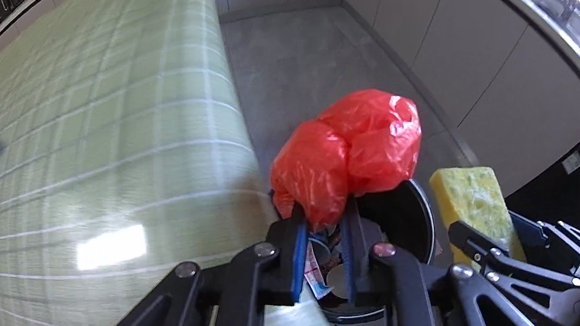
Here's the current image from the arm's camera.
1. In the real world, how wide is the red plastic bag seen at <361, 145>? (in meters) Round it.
Approximately 0.04 meters
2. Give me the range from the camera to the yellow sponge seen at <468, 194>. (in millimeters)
Approximately 170 millimeters
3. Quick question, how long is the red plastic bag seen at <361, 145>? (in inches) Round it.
Approximately 3 inches
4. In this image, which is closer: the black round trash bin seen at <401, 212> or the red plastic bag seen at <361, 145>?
The red plastic bag
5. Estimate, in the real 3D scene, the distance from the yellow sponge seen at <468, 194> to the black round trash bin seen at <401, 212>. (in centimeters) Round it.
Approximately 23 centimeters
